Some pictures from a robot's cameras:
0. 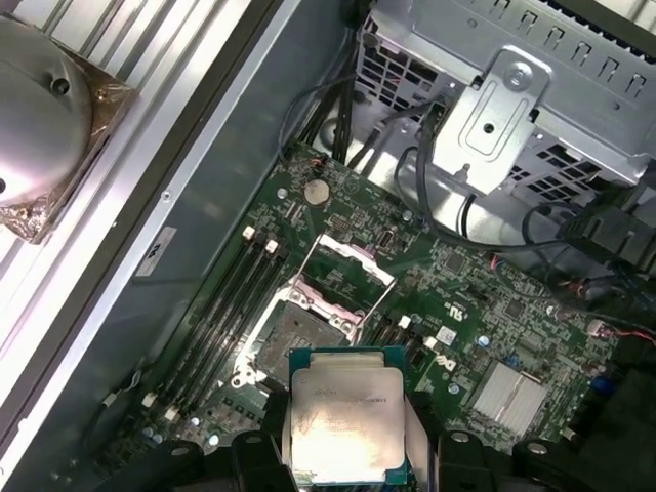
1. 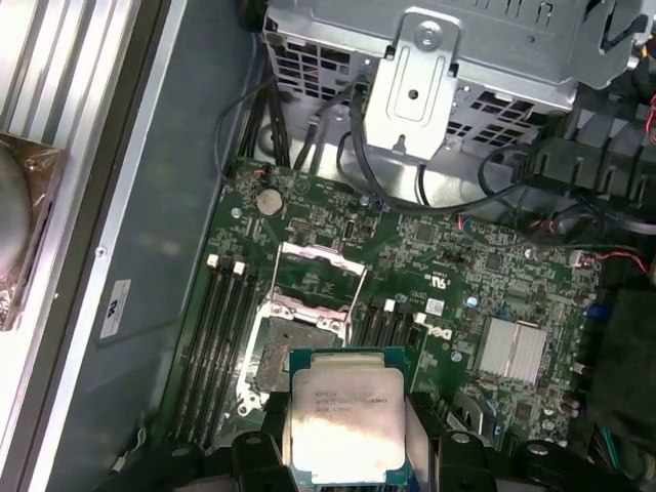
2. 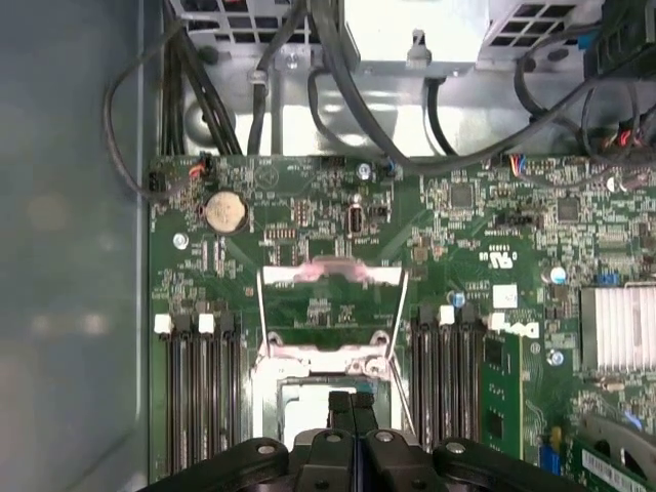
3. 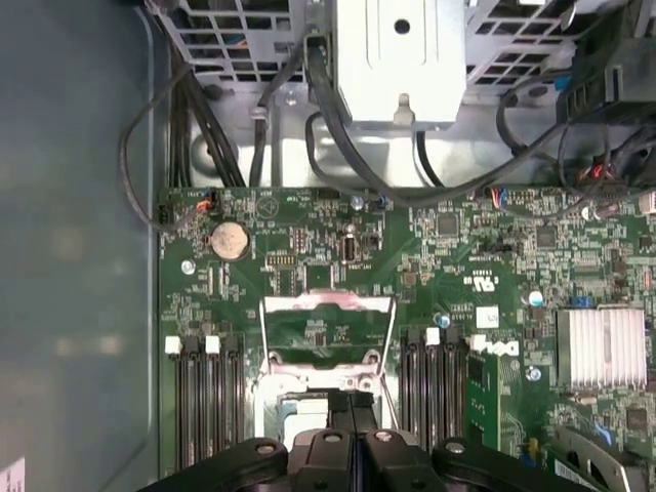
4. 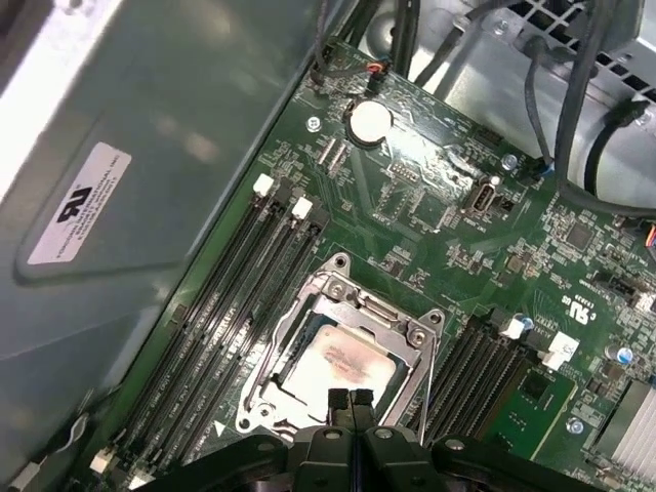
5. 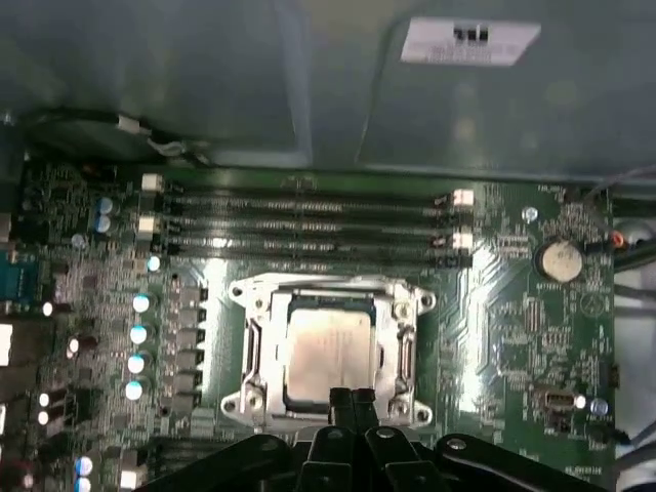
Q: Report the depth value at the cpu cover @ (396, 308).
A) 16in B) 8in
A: B
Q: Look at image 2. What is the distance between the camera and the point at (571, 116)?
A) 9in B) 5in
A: A
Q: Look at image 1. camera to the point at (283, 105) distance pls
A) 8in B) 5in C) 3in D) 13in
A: D
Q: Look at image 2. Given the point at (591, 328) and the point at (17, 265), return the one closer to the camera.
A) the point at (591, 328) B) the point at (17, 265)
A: B
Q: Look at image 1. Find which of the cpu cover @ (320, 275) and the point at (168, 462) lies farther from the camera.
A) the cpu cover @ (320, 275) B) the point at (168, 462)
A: A
